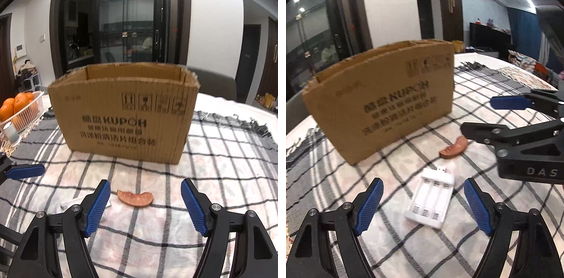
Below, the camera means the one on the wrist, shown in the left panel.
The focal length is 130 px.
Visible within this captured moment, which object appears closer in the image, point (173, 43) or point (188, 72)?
point (188, 72)

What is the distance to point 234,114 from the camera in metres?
0.409

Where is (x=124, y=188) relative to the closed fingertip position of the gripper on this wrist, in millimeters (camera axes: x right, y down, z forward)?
(-32, 36, 76)

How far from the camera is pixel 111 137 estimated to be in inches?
8.56

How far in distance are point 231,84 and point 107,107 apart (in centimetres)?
68.0

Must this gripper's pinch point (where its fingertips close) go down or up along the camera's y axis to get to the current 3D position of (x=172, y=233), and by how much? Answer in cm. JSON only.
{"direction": "down", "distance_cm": 8.6}

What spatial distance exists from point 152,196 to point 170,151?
0.079 meters

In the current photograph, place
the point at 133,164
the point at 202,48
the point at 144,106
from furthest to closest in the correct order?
1. the point at 202,48
2. the point at 133,164
3. the point at 144,106

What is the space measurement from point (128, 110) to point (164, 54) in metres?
1.372

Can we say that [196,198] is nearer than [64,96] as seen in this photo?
Yes

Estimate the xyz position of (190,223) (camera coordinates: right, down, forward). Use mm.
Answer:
(74, 122, 153)

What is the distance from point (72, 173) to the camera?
0.223 meters

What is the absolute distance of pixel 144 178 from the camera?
0.712 ft

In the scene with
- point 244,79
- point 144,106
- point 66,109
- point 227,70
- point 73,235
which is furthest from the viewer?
point 244,79

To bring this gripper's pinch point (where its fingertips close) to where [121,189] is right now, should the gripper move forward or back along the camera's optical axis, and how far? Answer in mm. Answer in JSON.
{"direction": "forward", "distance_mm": 75}

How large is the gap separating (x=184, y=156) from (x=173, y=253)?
7.16 inches

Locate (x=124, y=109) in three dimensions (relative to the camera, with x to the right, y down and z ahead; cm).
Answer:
(-2.1, -4.1, 17.6)

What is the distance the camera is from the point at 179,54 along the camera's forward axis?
1.131 metres

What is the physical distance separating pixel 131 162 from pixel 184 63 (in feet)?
4.209

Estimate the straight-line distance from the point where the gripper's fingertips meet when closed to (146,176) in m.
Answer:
0.095

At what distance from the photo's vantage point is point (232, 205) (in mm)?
162

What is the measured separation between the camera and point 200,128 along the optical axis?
0.329 metres

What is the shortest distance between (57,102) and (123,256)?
9.96 inches

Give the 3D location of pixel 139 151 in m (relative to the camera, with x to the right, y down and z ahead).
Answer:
(0.001, 0.020, 0.226)

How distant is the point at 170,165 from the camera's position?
0.775 feet

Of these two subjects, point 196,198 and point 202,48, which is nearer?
point 196,198

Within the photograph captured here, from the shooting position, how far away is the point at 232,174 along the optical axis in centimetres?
21.1
